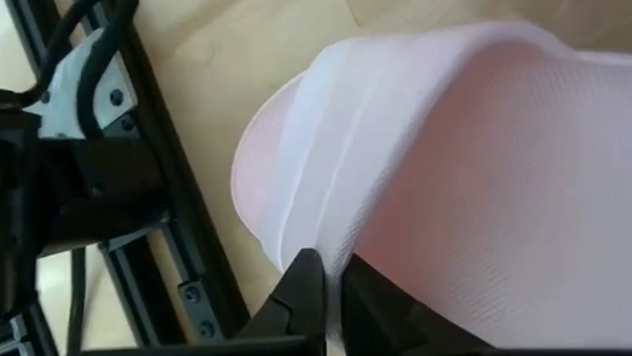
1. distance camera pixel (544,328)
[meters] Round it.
Somewhere near 0.14 meters.
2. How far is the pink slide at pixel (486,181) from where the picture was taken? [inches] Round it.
6 inches or so.
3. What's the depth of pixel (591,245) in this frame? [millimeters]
It's 141 millimeters away.
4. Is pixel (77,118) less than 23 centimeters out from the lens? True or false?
True
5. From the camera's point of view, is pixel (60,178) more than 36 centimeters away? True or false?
False
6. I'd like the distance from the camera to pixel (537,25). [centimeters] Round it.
15 centimeters.
